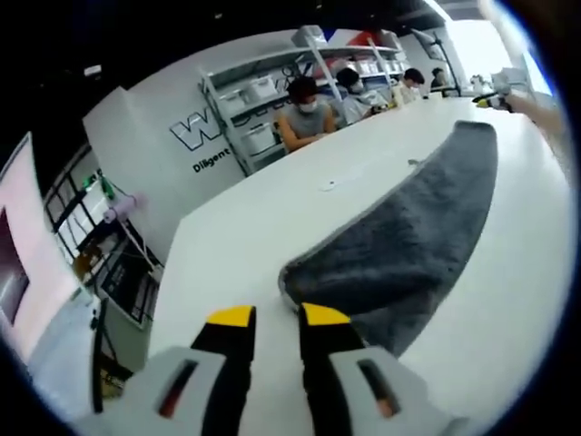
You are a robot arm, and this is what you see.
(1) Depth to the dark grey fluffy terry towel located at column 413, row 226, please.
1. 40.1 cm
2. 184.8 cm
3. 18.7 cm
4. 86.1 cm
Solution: 3. 18.7 cm
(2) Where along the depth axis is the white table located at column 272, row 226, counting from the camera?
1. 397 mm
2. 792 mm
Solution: 1. 397 mm
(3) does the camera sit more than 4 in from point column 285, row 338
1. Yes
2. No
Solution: 1. Yes
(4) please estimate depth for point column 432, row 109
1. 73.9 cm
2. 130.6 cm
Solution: 1. 73.9 cm
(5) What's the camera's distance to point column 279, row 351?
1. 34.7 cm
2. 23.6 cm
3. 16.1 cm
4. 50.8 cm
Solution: 3. 16.1 cm
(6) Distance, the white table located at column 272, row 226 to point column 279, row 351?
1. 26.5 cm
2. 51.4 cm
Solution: 1. 26.5 cm
